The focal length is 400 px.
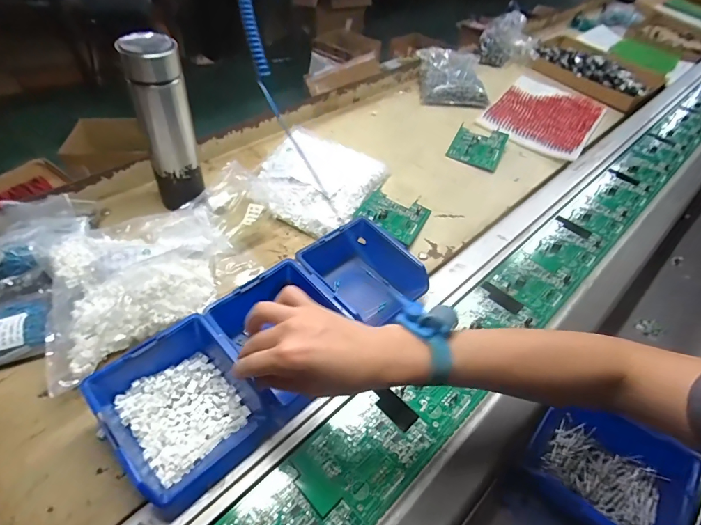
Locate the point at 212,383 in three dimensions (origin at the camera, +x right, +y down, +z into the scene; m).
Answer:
(-0.143, 0.126, 0.415)

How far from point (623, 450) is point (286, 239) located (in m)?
0.473

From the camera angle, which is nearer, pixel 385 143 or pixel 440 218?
pixel 440 218

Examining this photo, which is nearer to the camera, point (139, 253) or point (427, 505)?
point (427, 505)

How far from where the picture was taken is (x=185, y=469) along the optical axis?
0.355m

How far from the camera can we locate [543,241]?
1.953ft

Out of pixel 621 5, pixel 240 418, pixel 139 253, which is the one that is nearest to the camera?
pixel 240 418

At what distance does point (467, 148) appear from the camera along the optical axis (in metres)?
0.757

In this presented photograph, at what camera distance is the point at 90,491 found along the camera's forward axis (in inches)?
13.99

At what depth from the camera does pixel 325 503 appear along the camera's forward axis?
35.9 centimetres

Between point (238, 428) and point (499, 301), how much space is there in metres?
0.357

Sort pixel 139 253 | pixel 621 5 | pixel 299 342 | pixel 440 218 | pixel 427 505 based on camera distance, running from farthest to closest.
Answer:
pixel 621 5 → pixel 440 218 → pixel 139 253 → pixel 427 505 → pixel 299 342

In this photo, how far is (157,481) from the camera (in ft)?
1.131

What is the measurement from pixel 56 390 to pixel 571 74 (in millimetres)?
1141

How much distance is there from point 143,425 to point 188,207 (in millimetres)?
298

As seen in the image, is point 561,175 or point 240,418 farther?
point 561,175

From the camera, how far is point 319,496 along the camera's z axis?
0.363 m

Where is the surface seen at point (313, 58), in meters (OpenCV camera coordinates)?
(-0.215, -1.204, 2.342)

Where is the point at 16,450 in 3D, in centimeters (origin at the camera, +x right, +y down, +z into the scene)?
(-30.6, 17.2, 36.4)

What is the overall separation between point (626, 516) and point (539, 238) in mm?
355

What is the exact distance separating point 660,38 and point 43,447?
1682mm

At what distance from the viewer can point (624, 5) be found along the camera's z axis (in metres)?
1.233

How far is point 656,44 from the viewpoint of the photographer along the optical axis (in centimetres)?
118.2
